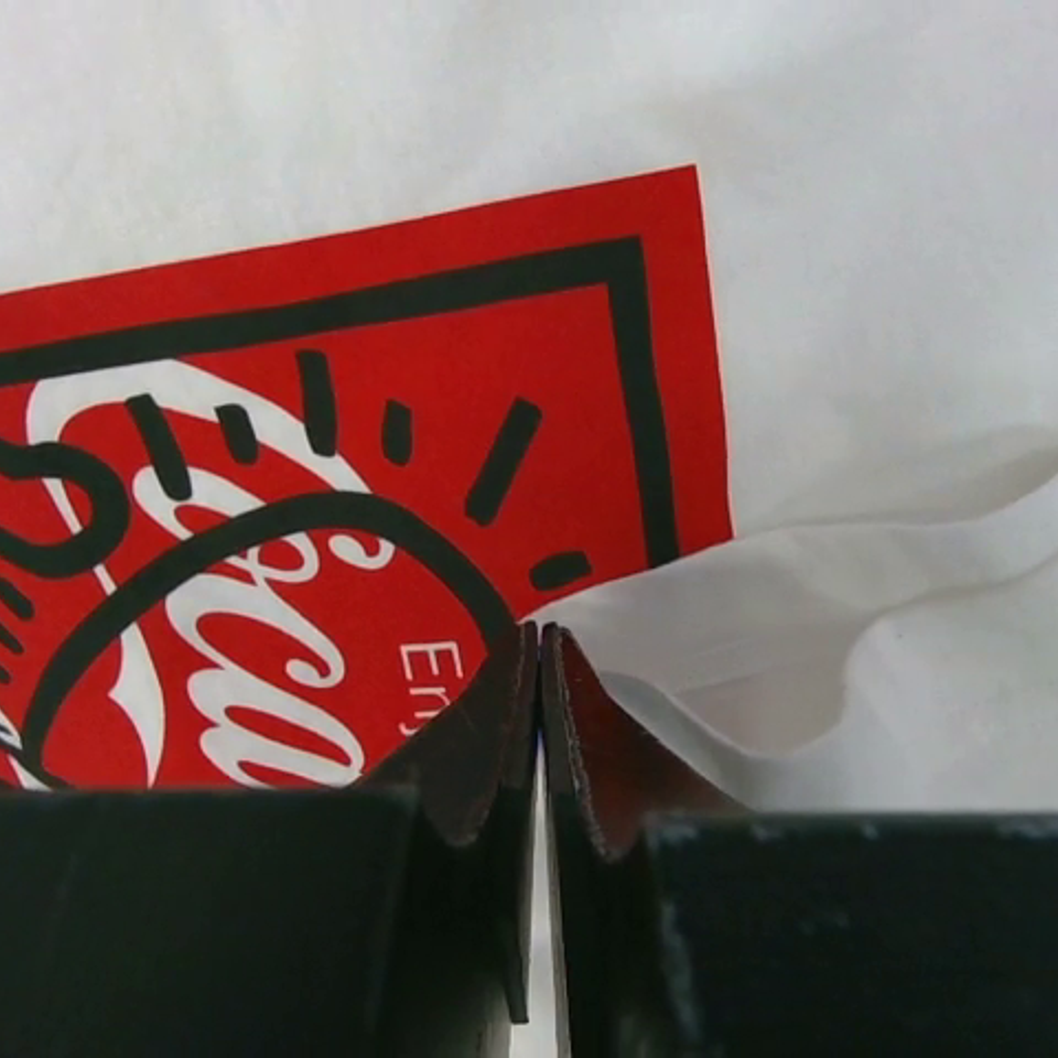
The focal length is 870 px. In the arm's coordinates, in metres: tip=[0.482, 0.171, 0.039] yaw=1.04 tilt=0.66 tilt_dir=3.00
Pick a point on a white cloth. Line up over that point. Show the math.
White cloth: pixel (973, 199)
Where the gripper would land: (571, 605)
Offset right in the picture ≈ 0.063 m
Offset up in the picture ≈ 0.073 m
Picture right, in the arm's axes = (cos(yaw), sin(yaw)) = (cos(1.04), sin(1.04)) = (0.506, 0.862)
Picture up, in the arm's axes = (-sin(yaw), cos(yaw)) = (-0.862, 0.506)
Move = offset right * picture right + offset up * picture up = 0.063 * (0.506, 0.862) + 0.073 * (-0.862, 0.506) = (-0.031, 0.091) m
New position = tip + move = (0.482, 0.171) + (-0.031, 0.091) = (0.451, 0.262) m
Distance to move = sqrt((-0.031)^2 + 0.091^2) = 0.096 m
Lined up before the move (within 0.02 m)? 0.096 >= 0.02, so no
